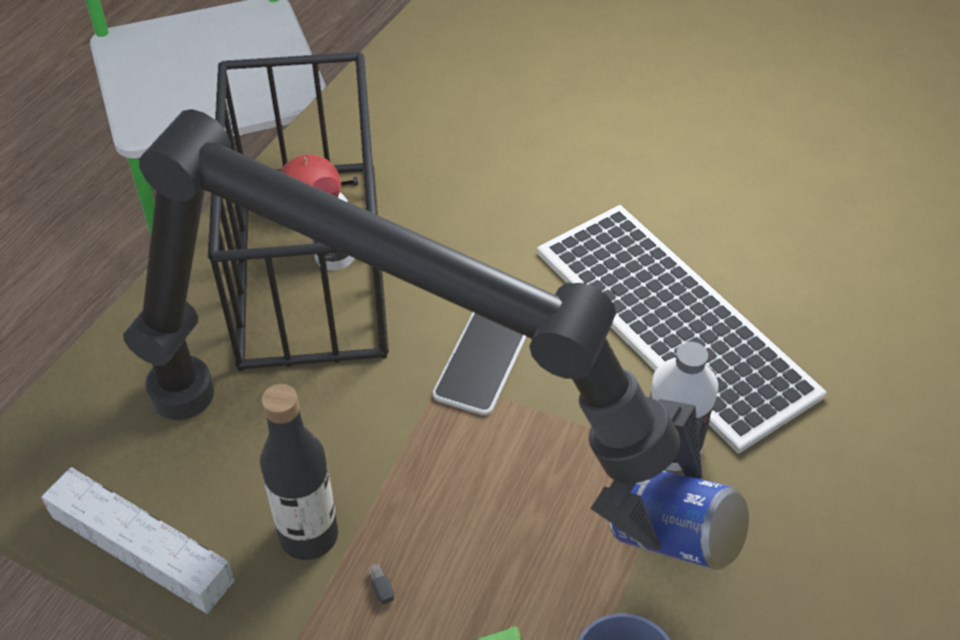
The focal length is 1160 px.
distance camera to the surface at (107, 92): 93.8 inches
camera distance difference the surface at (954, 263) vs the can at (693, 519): 16.3 inches
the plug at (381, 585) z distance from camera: 44.2 inches
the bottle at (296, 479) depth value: 41.2 inches
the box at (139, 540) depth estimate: 44.2 inches
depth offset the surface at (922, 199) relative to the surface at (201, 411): 9.0 inches
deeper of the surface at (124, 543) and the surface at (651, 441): the surface at (124, 543)
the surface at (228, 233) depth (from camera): 50.7 inches
